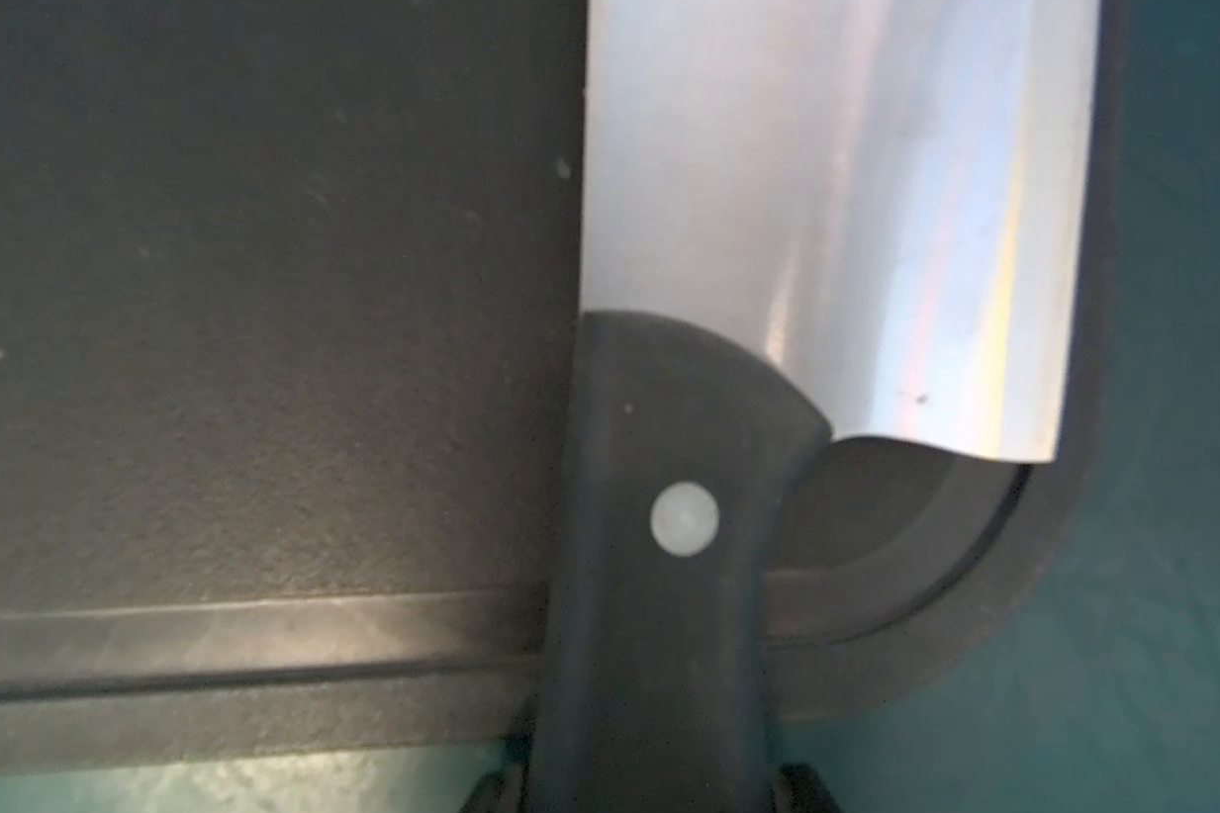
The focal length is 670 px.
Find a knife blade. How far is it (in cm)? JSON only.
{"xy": [834, 136], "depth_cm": 8.4}
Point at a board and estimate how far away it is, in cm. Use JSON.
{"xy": [87, 290], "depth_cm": 8.6}
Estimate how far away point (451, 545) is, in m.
0.094
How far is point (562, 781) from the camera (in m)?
0.074
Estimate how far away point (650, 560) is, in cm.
7.8
